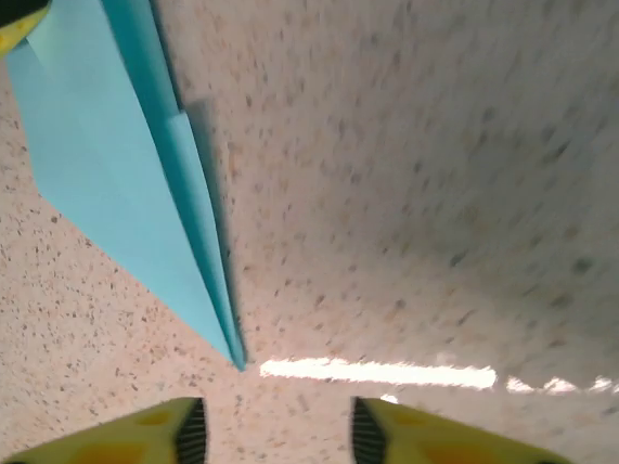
> Is the paper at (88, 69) to the gripper's left or to its right?
left
> I want to know how far the paper is from the camera. Use cm.
16.1 centimetres
> by how far is the paper above or below the gripper axis in the wrist cam image
Use cm.
up: 6.7 centimetres
